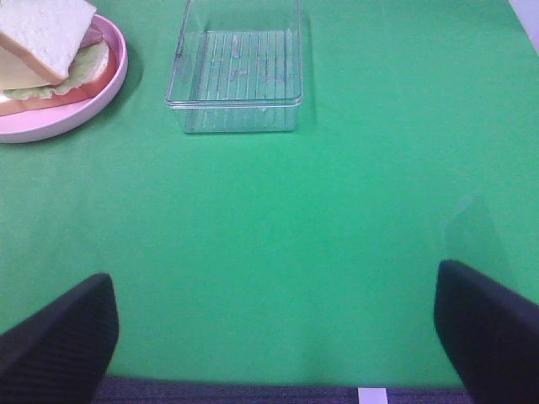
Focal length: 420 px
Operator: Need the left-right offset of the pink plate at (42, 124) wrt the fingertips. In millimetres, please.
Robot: Left 232 mm.
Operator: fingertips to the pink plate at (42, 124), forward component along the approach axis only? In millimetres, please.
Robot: Roughly 346 mm.
